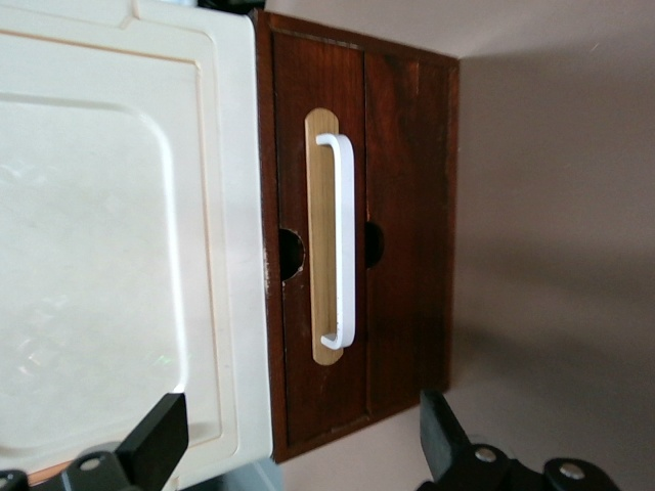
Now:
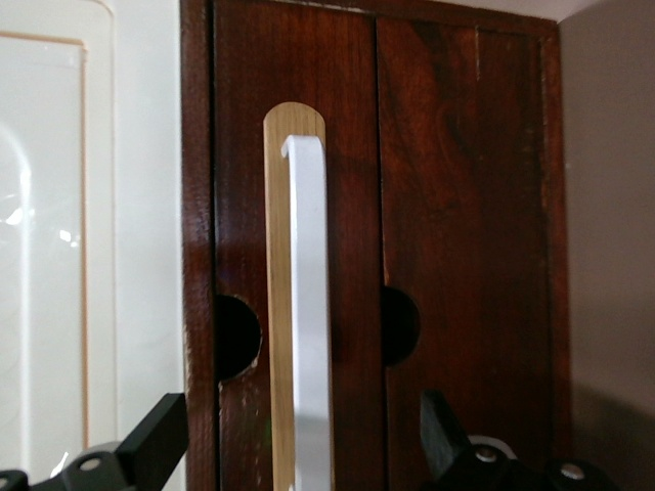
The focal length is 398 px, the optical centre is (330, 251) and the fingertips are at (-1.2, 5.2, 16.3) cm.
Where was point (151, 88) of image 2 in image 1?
[239, 96]
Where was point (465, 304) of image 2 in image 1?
[406, 231]
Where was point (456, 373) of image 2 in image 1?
[401, 271]
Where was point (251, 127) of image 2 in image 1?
[297, 124]
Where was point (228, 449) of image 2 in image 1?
[288, 319]
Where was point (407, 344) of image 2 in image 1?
[376, 254]
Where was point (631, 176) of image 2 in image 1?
[491, 160]
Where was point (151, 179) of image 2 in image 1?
[242, 157]
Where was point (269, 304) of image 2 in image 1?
[310, 234]
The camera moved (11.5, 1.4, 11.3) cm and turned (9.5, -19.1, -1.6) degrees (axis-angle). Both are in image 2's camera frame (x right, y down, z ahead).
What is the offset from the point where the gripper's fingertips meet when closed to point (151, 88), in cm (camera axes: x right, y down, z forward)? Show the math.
In image 1: (239, 96)
Lens distortion: small
With the camera's turn undone = (239, 96) rotated by (-9.5, 19.1, 1.6) degrees = (378, 170)
Parallax in x = 378 − 151 = 227 px
Pixels from centre = 378 − 330 = 48 px
Depth = (focal length × move right − pixels from centre × move ahead) / parallax = (398 × 11.5 − 48 × 11.3) / 227 = (4577 − 542.4) / 227 = 4034.6 / 227 = 17.8 cm
Right of the camera = (x − centre x) × depth / focal length = (151 − 330) × 17.8 / 398 = -8.0 cm
Down from the camera = (y − centre y) × depth / focal length = (88 − 251) × 17.8 / 398 = -7.3 cm
Offset = (right, down, depth) − fingertips = (-8.0, -7.3, 17.8) − (-1.2, 5.2, 16.3) = (-6.8, -12.5, 1.5) cm
Would closing now pinch that exact spot? no
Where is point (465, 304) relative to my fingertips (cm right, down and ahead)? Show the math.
In image 1: (406, 231)
Lens distortion: small
With the camera's turn undone = (406, 231) rotated by (-9.5, 19.1, 1.6) degrees = (560, 304)
Parallax in x = 560 − 465 = 95 px
Pixels from centre = 560 − 330 = 230 px
Depth = (focal length × move right − pixels from centre × move ahead) / parallax = (398 × 11.5 − 230 × 11.3) / 95 = (4577 − 2599) / 95 = 1978 / 95 = 20.8 cm
Right of the camera = (x − centre x) × depth / focal length = (465 − 330) × 20.8 / 398 = 7.1 cm
Down from the camera = (y − centre y) × depth / focal length = (304 − 251) × 20.8 / 398 = 2.8 cm
Offset = (right, down, depth) − fingertips = (7.1, 2.8, 20.8) − (-1.2, 5.2, 16.3) = (8.3, -2.4, 4.5) cm
Would closing now pinch that exact spot? no
